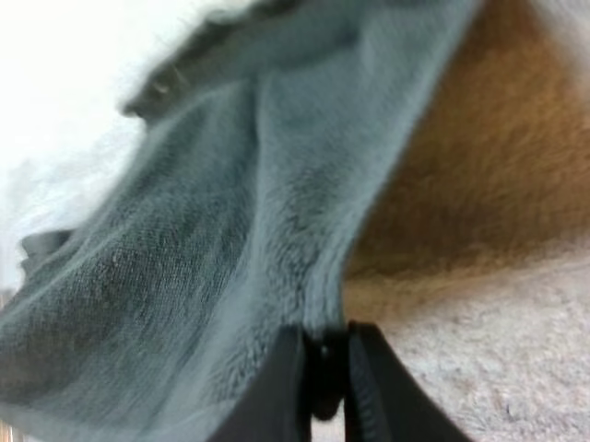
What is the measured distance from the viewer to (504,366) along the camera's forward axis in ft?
0.764

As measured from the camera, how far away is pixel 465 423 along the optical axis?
0.245m

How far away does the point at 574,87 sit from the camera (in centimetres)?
21.4

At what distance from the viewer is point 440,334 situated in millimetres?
250

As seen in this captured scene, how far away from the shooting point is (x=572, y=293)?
21.6cm

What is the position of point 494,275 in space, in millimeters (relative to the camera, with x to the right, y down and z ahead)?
(79, 19, 232)

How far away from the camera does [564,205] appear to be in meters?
0.218

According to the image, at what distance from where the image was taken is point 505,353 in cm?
23.2

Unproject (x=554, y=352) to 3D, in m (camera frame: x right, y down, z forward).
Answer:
(0.098, 0.048, 0.220)

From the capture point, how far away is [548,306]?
0.725 ft

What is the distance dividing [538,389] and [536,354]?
0.045 feet

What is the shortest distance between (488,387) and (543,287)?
4.9 centimetres

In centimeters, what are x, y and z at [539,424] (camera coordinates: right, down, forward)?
(9.4, 7.7, 22.4)

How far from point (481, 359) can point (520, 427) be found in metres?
0.030

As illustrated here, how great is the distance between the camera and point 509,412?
0.760ft
